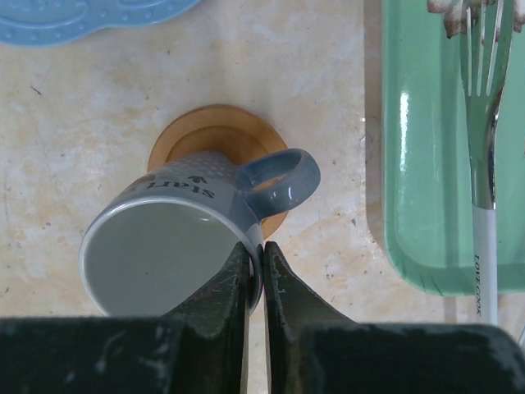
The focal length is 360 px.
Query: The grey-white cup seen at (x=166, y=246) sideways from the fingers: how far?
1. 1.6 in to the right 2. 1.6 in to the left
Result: 2
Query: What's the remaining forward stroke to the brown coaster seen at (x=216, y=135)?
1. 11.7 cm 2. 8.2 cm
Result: 2
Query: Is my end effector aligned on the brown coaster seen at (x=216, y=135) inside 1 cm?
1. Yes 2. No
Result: 2
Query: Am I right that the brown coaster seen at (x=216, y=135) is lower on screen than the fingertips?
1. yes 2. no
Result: 2
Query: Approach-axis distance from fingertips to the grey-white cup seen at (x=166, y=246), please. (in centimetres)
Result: 0.6 cm
